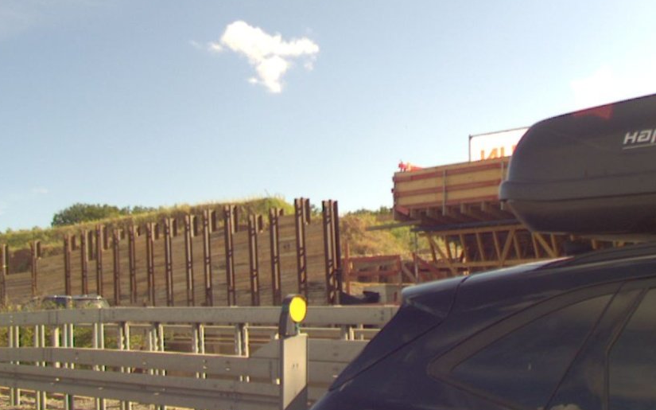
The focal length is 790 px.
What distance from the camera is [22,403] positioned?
10.8 metres

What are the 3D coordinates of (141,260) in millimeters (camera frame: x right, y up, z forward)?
(-8074, -2354, 33709)

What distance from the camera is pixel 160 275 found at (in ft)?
108

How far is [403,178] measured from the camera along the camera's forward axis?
25.7m

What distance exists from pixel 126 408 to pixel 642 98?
7.75 meters

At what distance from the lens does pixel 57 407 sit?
33.6 feet

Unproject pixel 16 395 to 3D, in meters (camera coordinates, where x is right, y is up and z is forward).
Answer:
(-4.37, -2.58, 10.64)

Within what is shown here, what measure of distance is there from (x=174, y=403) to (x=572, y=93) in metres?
6.21

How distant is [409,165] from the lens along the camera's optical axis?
2710 cm

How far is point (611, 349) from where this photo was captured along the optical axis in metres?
2.12

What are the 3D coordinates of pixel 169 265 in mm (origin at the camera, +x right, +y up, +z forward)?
(-6656, -2470, 32706)

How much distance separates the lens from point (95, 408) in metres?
10.1

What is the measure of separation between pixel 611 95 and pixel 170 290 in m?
31.3

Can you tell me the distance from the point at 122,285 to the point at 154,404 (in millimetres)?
27489

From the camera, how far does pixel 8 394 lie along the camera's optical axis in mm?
11974

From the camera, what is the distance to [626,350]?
2.31 meters
